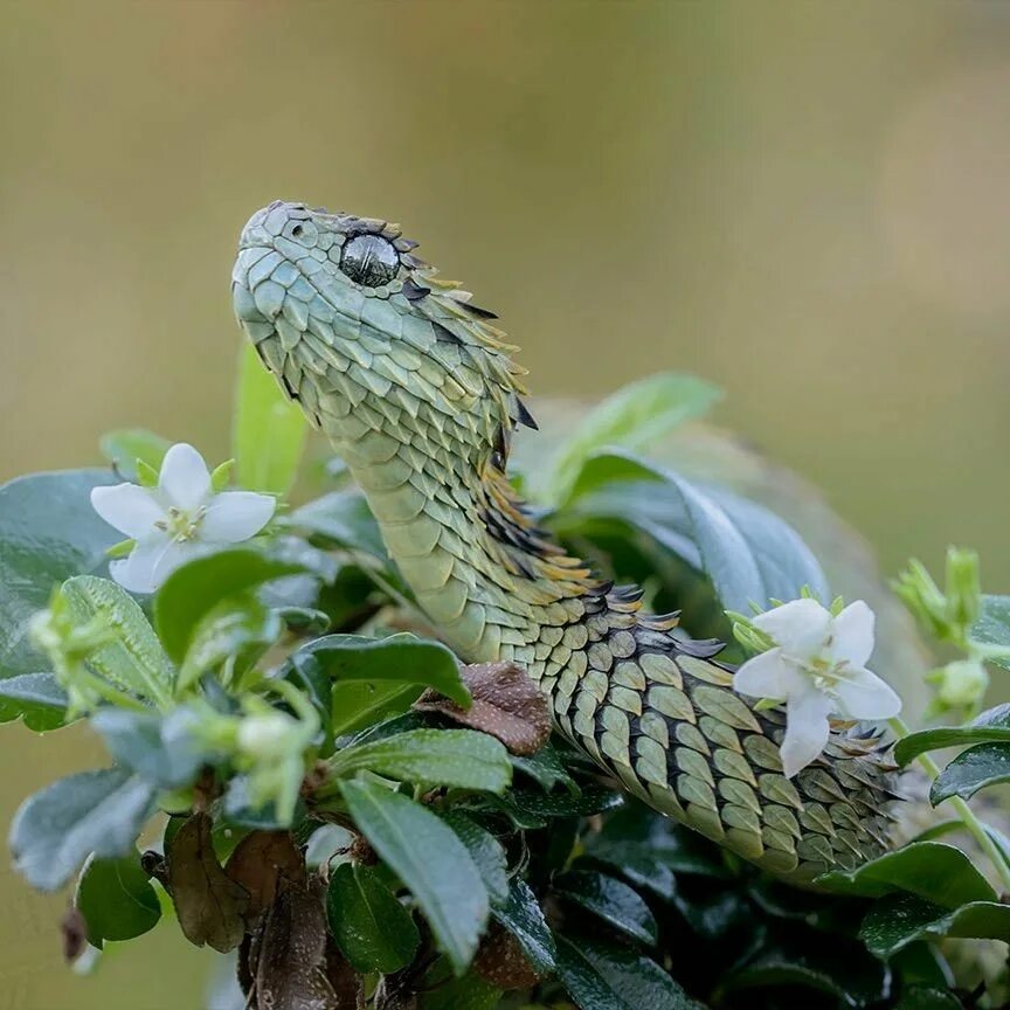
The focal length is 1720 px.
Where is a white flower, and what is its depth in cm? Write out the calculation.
Pixel: (175, 518)
Opposite edges: (122, 532), (267, 495)
Size in pixels = √((267 − 122)² + (532 − 495)²) = 150 px
Actual size ≈ 1.2 cm
Depth = focal length × actual size ÷ size in pixels = 1720 × 1.2 ÷ 150 = 13.8 cm
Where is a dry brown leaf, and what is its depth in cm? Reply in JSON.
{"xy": [498, 706], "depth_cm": 12.6}
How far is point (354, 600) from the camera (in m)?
0.174
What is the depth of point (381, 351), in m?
0.140
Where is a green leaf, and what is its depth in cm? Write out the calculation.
Pixel: (701, 530)
Opposite edges: (580, 476), (828, 590)
Size in pixels = √((828 − 580)² + (590 − 476)²) = 273 px
Actual size ≈ 2.5 cm
Depth = focal length × actual size ÷ size in pixels = 1720 × 2.5 ÷ 273 = 15.8 cm
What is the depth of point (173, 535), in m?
0.134
